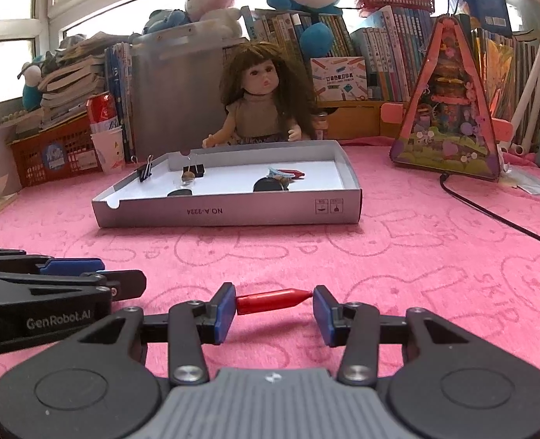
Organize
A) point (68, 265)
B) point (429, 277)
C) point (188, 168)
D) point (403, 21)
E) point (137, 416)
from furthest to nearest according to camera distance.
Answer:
point (403, 21) > point (188, 168) > point (429, 277) > point (68, 265) > point (137, 416)

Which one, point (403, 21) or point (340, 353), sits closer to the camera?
point (340, 353)

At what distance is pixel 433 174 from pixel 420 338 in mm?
394

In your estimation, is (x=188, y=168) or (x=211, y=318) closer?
(x=211, y=318)

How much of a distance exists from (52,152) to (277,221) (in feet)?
2.34

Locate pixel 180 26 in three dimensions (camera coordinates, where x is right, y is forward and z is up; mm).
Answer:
(-204, 531, 438)

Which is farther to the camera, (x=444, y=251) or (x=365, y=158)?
(x=365, y=158)

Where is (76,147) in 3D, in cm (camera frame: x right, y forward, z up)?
(-49.7, 60.7, 18.5)

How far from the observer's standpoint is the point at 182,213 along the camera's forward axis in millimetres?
288

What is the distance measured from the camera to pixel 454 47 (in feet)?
0.98

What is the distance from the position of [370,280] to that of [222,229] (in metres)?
0.15

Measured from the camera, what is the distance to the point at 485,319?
0.466 feet

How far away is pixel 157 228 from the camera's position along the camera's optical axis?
298mm

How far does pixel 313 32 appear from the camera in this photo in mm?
514

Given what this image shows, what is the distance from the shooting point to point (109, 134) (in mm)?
540

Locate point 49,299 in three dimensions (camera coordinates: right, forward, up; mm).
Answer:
(-83, 83, -30)

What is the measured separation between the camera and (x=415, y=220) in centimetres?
26.9

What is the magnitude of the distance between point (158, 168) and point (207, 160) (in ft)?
0.29

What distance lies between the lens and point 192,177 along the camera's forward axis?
414 millimetres

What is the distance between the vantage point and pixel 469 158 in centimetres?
35.9

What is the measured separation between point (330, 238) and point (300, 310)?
93mm

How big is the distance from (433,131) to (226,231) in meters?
0.34

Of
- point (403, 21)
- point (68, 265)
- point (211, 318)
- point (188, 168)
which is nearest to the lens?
point (211, 318)
